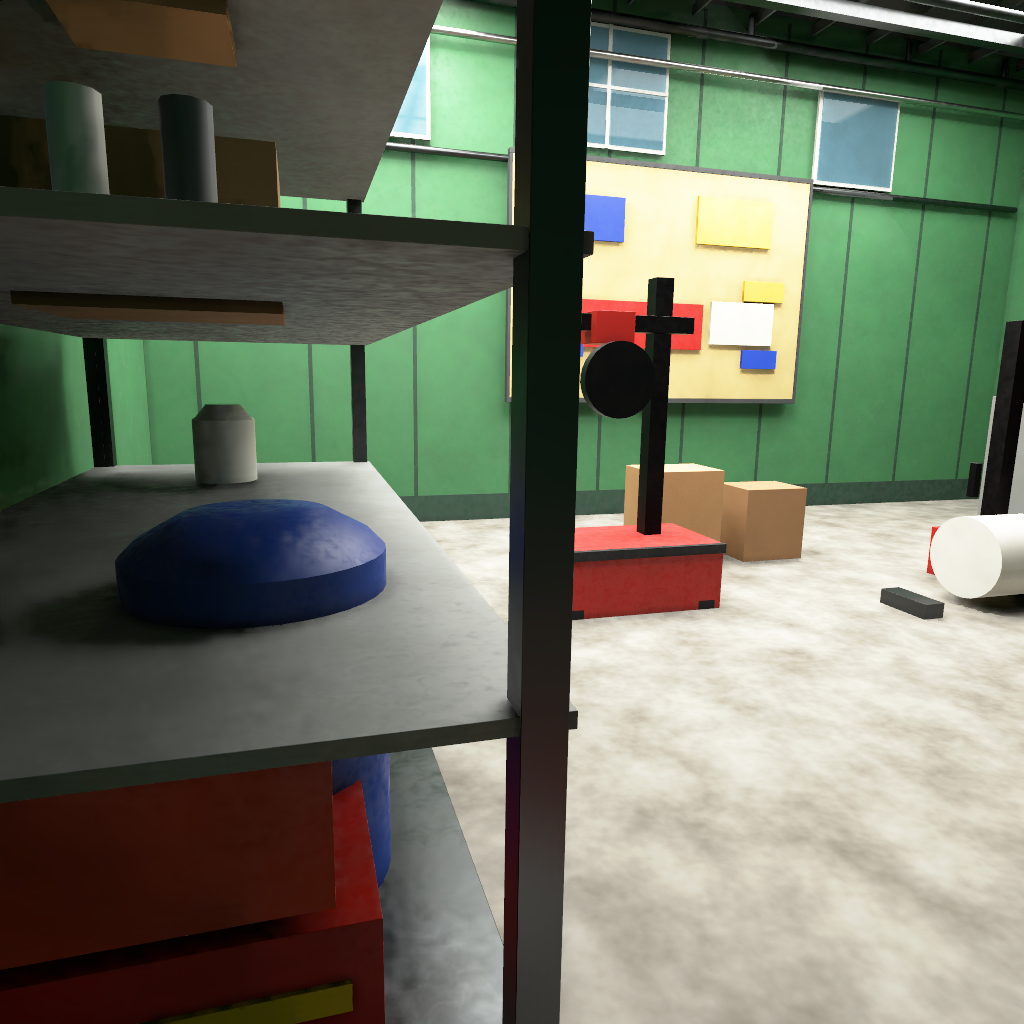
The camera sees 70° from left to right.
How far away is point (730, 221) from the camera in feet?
20.145

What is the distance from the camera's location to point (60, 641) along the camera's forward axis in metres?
1.232

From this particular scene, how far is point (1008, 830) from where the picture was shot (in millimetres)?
1965

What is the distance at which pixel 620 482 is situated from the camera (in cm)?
644.3

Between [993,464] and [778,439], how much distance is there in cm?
251.6

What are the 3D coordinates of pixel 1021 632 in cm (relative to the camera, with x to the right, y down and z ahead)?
(248.2, 58.7, 353.6)

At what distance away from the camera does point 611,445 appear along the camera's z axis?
6.355 m

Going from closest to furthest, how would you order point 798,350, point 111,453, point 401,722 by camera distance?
point 401,722
point 111,453
point 798,350

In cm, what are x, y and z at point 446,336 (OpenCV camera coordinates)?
(-52.2, -139.9, 578.5)

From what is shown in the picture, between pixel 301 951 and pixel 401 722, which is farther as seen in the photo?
pixel 301 951

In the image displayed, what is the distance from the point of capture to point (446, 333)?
5.781 metres

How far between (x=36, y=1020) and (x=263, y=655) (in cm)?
56.1

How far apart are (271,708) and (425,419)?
4979mm

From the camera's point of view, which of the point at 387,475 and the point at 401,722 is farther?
the point at 387,475

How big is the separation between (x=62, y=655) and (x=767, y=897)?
1.572 meters

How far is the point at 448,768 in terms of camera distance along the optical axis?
2233 millimetres

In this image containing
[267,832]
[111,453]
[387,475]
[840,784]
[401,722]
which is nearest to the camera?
[401,722]

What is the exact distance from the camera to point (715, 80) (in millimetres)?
6027

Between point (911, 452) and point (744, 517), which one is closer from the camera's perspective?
point (744, 517)

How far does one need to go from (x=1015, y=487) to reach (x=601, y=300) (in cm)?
338.9

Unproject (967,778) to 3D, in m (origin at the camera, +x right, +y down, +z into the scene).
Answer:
(1.393, 0.815, 2.221)

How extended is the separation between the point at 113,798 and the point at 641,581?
296.7 centimetres

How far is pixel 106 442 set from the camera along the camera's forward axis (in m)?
3.463
